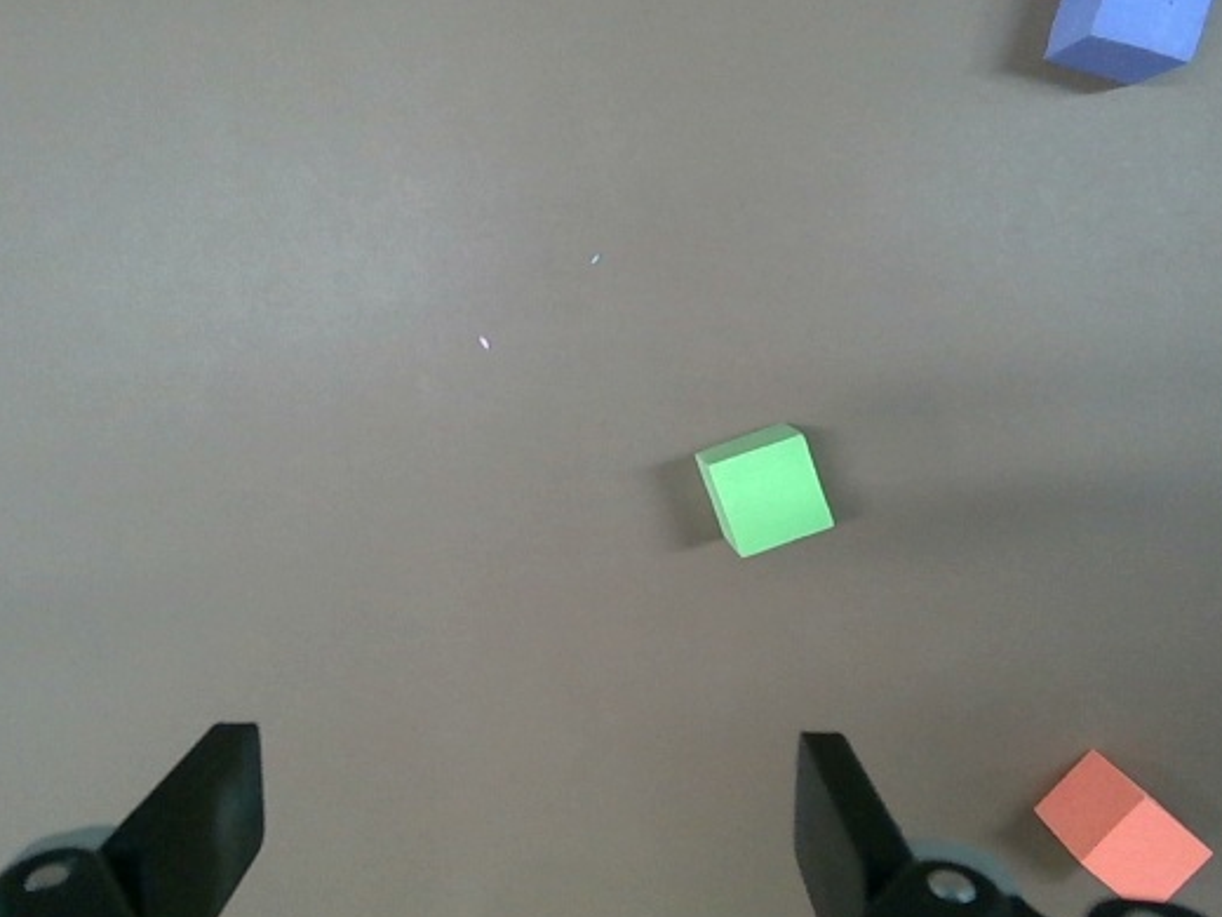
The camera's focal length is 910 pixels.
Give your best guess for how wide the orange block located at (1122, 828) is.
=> roughly 6.1 centimetres
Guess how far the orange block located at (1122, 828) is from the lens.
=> roughly 56.8 centimetres
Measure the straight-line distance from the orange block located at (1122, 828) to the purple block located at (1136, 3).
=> roughly 49.3 centimetres
